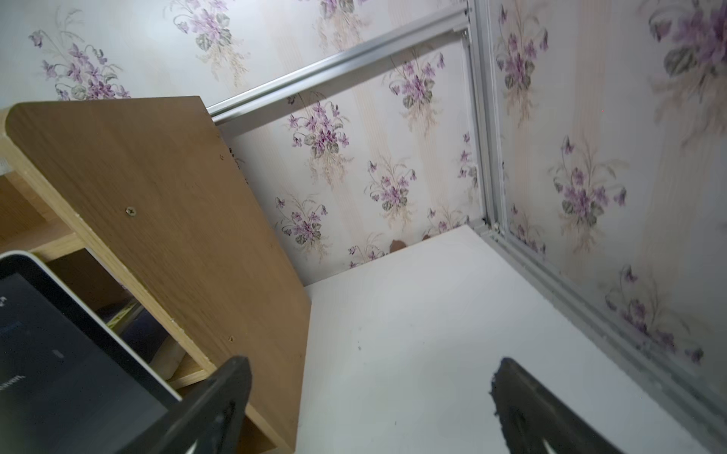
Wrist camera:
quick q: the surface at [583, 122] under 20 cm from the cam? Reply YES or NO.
NO
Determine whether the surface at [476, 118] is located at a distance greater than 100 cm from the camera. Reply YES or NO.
NO
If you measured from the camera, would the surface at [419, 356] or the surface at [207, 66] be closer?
surface at [419, 356]
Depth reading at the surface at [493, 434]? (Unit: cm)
27.5
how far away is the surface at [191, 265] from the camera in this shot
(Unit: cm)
26.1
